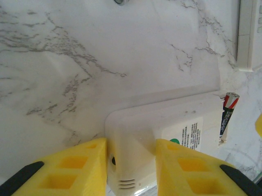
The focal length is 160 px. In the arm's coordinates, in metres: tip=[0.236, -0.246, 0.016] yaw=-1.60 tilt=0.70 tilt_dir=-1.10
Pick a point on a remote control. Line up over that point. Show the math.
Remote control: pixel (163, 123)
Where the gripper would land: (131, 147)
Offset right in the picture ≈ 0.015 m
Offset up in the picture ≈ 0.014 m
Picture right, in the arm's axes = (cos(yaw), sin(yaw)) = (cos(-1.60), sin(-1.60)) = (-0.029, -1.000)
Picture up, in the arm's axes = (-sin(yaw), cos(yaw)) = (1.000, -0.029)
Move = offset right · picture right + offset up · picture up = 0.015 · (-0.029, -1.000) + 0.014 · (1.000, -0.029) = (0.014, -0.015) m
Goal = tip + move = (0.236, -0.246) + (0.014, -0.015) = (0.250, -0.261) m
Length of the move = √(0.014² + (-0.015)²) = 0.021 m
Lined up before moving (within 0.02 m)? 0.021 ≥ 0.02, so no
